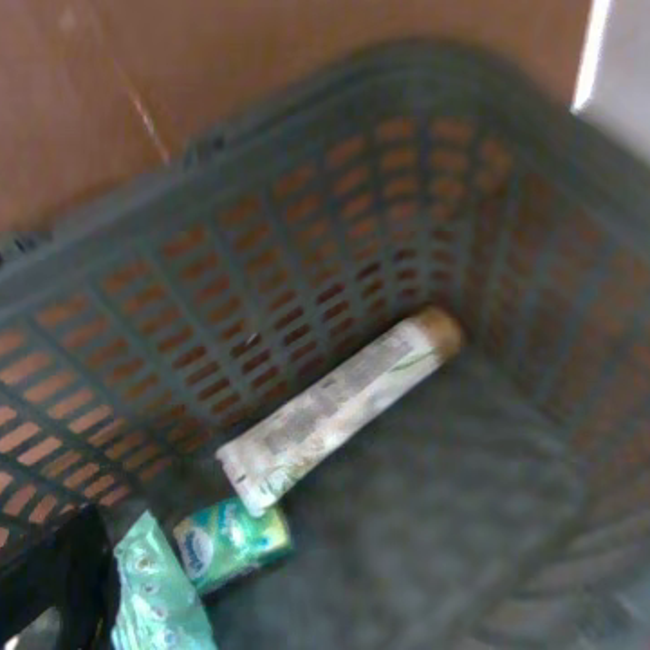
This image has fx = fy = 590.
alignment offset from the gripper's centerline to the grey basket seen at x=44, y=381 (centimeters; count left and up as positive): (21, -10)
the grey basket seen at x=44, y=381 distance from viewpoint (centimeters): 34
